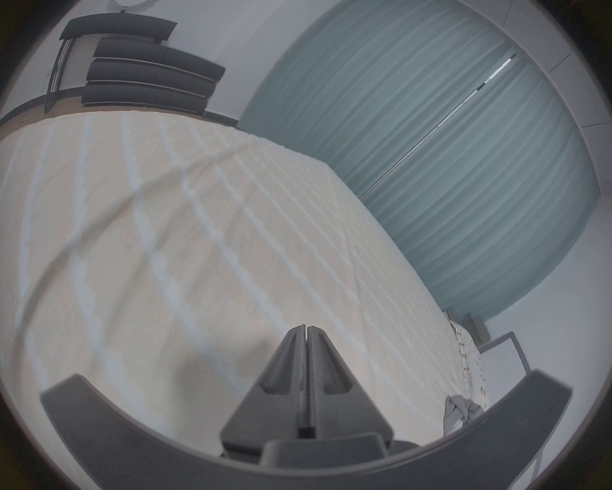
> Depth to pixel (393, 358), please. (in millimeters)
257 millimetres
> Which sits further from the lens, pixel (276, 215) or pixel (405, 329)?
pixel (405, 329)
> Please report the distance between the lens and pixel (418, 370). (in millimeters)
287 millimetres
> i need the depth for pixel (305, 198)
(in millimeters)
428 millimetres
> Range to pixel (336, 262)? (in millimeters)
332 millimetres
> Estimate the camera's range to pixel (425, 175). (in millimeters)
991 millimetres
